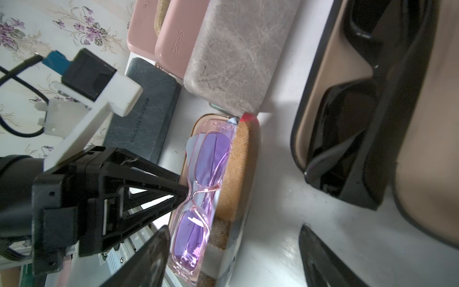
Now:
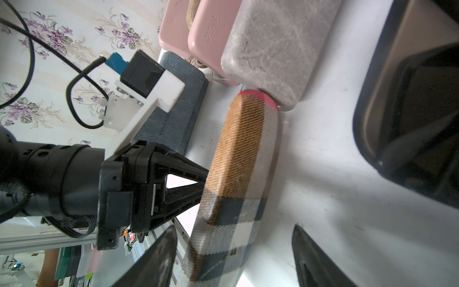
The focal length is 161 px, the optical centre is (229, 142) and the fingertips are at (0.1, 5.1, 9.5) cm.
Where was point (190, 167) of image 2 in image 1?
[151, 177]
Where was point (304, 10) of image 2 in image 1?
[257, 36]
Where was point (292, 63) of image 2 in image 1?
[249, 82]
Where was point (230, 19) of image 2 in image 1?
[195, 33]
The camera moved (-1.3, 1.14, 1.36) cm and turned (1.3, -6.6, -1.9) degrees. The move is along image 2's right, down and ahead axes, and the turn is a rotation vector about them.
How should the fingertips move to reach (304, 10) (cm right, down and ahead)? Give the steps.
Match in image 1: (257, 36)
Lens distortion: small
Corrected for the turn = (257, 36) rotated by (-1.3, 6.6, 1.9) degrees = (280, 40)
Disparity in y = 40 - 10 = 30 px
Pixels from centre = 40 - 142 = -102 px
Depth = (focal length * move down - pixels from centre * move ahead) / disparity = (161 * 1.14 - (-102) * 1.36) / 30 = (183.54 - (-138.72)) / 30 = 322.26 / 30 = 10.7 cm
Right of the camera: about 5.1 cm
Down from the camera: about -8.2 cm
Offset = (right, down, depth) - fingertips = (5.1, -8.2, 10.7) - (0.1, 5.1, 9.5) = (5.0, -13.3, 1.2) cm
Between the fingers? no
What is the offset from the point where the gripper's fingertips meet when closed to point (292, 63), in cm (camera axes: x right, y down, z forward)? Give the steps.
Match in image 1: (249, 82)
Lens distortion: small
Corrected for the turn = (249, 82) rotated by (-1.3, 6.6, 1.9) degrees = (270, 86)
Disparity in y = 86 - 63 = 23 px
Pixels from centre = 86 - 142 = -56 px
Depth = (focal length * move down - pixels from centre * move ahead) / disparity = (161 * 1.14 - (-56) * 1.36) / 23 = (183.54 - (-76.16)) / 23 = 259.7 / 23 = 11.3 cm
Right of the camera: about 4.5 cm
Down from the camera: about -5.2 cm
Offset = (right, down, depth) - fingertips = (4.5, -5.2, 11.3) - (0.1, 5.1, 9.5) = (4.4, -10.3, 1.8) cm
Between the fingers? no
